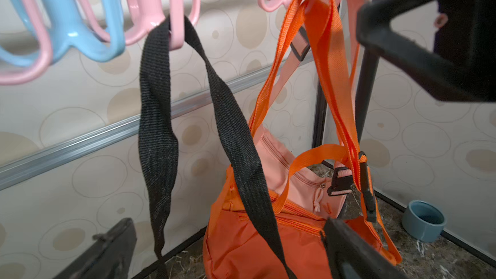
lateral delta fingertips to the orange bag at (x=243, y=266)
Report lengths in metres.
Answer: 0.019 to the right
Would a 0.2 m advance of the TCP along its approach vector fall short of the orange bag? Answer yes or no.
Answer: no
